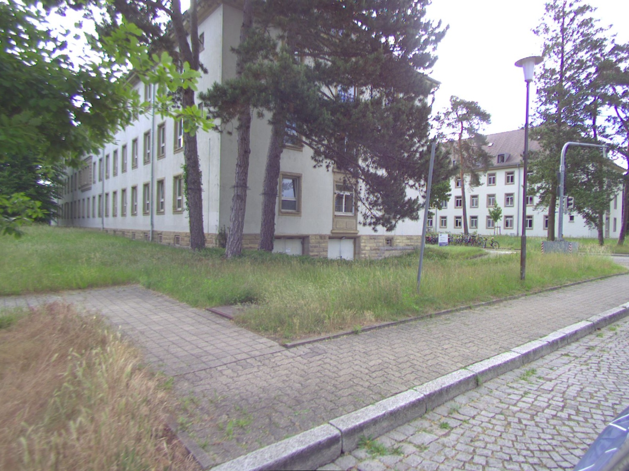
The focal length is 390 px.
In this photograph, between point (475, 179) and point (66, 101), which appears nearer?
point (66, 101)

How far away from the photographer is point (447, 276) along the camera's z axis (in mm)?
9188

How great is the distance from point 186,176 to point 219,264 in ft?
14.9

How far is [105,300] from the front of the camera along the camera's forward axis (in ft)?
23.6

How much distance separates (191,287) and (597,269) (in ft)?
43.6

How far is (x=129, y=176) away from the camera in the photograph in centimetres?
2974

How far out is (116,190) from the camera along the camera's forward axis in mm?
32845

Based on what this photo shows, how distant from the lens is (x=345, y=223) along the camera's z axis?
929 inches

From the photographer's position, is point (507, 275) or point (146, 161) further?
point (146, 161)

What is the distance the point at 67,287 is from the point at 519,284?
32.8 ft

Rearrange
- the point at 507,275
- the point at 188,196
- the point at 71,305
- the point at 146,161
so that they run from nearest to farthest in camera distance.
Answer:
the point at 71,305 < the point at 507,275 < the point at 188,196 < the point at 146,161

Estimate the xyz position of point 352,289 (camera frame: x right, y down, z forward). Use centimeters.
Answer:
(62, 86, 654)

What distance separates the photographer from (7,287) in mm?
7577

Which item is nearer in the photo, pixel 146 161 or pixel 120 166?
pixel 146 161

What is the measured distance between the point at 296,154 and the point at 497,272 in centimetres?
1378

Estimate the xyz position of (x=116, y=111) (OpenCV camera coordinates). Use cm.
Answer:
(-176, -106, 344)

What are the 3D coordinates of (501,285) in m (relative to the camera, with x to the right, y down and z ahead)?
(3.91, 1.02, 8.25)

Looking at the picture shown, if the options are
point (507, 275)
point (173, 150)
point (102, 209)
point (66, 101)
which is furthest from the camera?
point (102, 209)

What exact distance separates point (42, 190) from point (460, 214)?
62.0m

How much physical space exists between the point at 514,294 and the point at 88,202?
44382 millimetres

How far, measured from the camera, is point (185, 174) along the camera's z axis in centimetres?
1427

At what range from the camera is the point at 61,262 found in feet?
39.2

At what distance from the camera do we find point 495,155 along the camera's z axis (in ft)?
183
